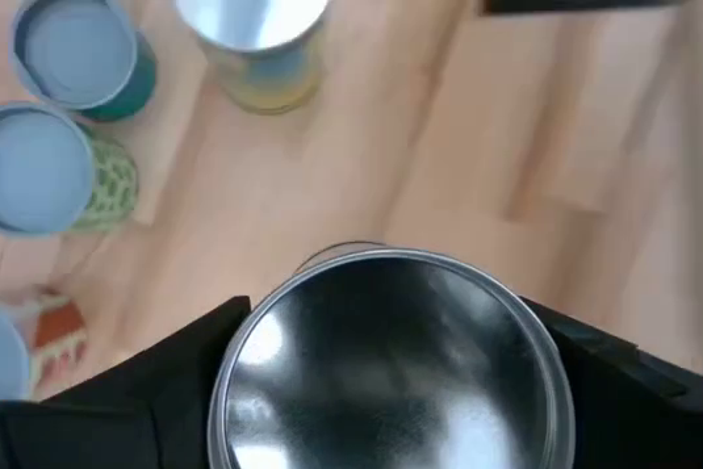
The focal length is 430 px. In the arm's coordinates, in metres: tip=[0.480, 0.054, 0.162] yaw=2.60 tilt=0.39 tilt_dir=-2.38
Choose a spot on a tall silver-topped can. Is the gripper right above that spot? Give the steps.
Tall silver-topped can: pixel (392, 361)
Spot straight below the gripper: (379, 312)
Offset right in the picture ≈ -0.001 m
Offset up in the picture ≈ -0.008 m
Picture right, in the arm's axes = (cos(yaw), sin(yaw)) = (cos(2.60), sin(2.60)) = (-0.857, 0.516)
Picture up, in the arm's axes = (-sin(yaw), cos(yaw)) = (-0.516, -0.857)
Move = offset right × picture right + offset up × picture up = -0.001 × (-0.857, 0.516) + (-0.008) × (-0.516, -0.857) = (0.005, 0.006) m
Goal = tip + move = (0.480, 0.054) + (0.005, 0.006) = (0.485, 0.060) m
Length of the move = √(0.005² + 0.006²) = 0.008 m
Lined up (within 0.02 m)? 0.008 < 0.02, so yes
